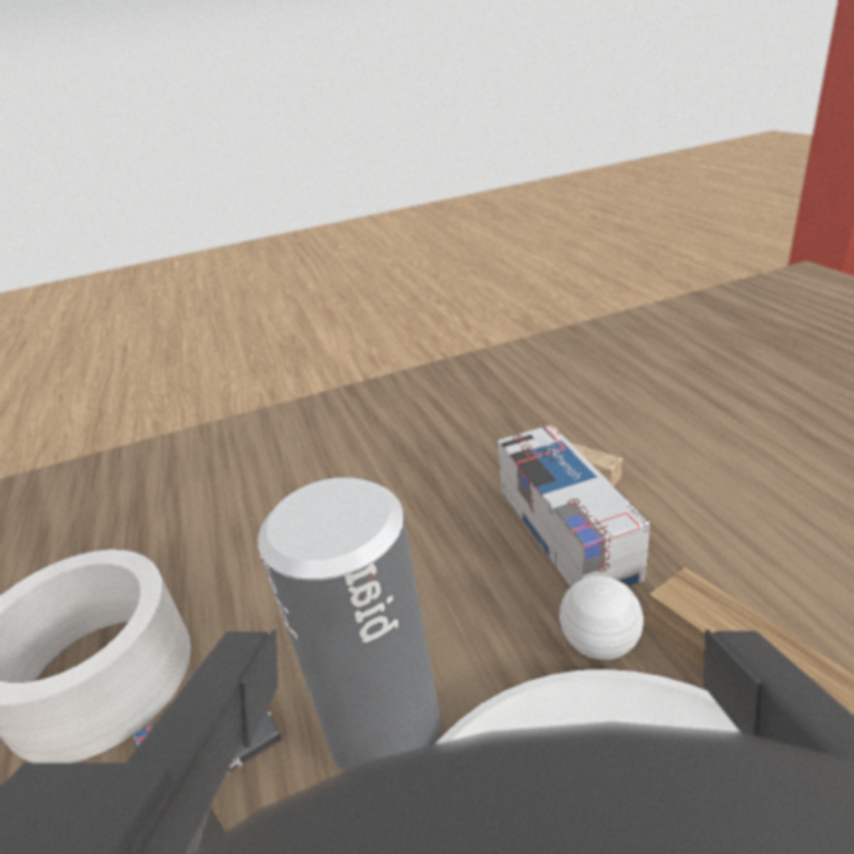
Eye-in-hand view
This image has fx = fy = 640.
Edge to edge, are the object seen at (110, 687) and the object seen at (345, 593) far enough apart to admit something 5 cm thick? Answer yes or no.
Yes
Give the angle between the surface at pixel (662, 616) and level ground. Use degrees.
90
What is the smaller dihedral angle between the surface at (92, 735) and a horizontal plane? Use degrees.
90
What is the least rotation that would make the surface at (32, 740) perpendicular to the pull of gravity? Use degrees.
90
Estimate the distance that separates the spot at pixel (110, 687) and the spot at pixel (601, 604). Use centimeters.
23
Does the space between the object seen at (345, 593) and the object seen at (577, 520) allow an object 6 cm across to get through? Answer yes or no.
Yes
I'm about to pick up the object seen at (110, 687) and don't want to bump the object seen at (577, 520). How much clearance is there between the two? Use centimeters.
21
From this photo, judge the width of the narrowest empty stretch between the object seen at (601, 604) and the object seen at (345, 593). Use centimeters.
7
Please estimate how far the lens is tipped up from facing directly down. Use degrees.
58
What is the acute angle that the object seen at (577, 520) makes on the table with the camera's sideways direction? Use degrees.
72
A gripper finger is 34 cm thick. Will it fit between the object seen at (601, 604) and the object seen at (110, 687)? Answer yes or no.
No
